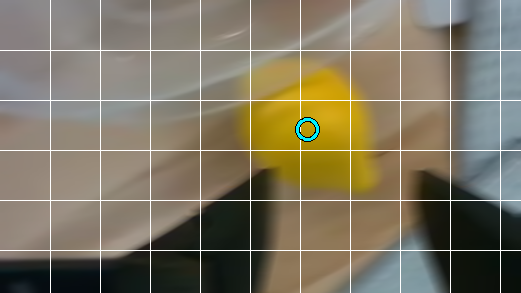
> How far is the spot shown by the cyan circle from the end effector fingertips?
2 cm
